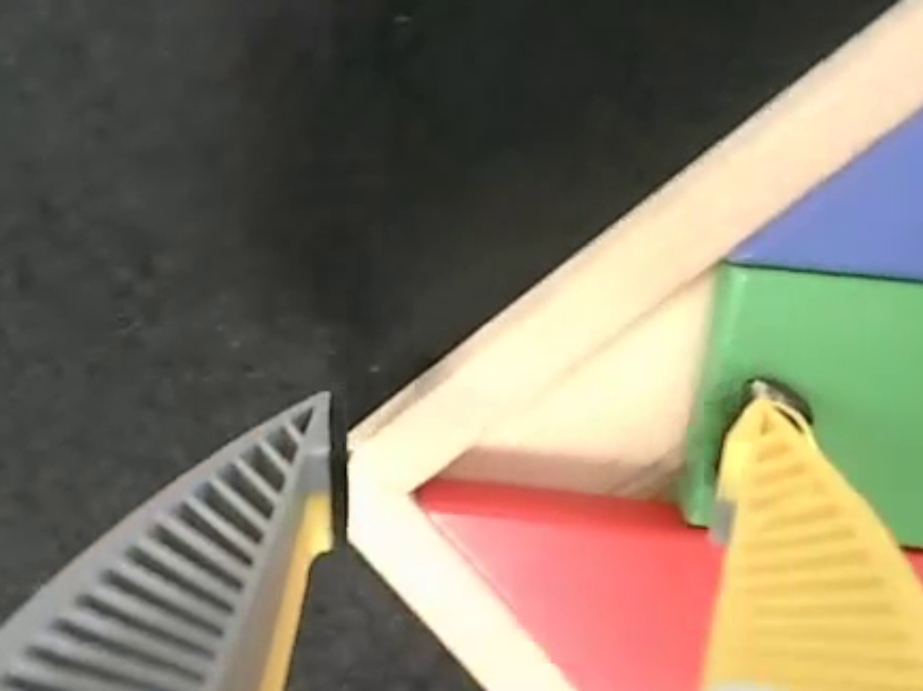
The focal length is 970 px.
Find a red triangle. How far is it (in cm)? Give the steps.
Position in the image: (575, 555)
Opposite edges: (539, 647), (680, 520)
Apparent size = sqrt((680 - 539)^2 + (647 - 520)^2) = 190 px
Physical size: about 2.6 cm
Depth = focal length * physical size / apparent size = 970 * 2.6 / 190 = 13.3 cm
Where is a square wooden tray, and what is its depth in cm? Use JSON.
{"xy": [692, 192], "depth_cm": 11.3}
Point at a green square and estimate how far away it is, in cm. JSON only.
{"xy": [862, 362], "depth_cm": 11.7}
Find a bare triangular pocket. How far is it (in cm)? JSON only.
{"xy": [619, 407], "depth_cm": 12.5}
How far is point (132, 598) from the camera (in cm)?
9.1
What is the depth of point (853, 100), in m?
0.108
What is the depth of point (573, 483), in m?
0.129
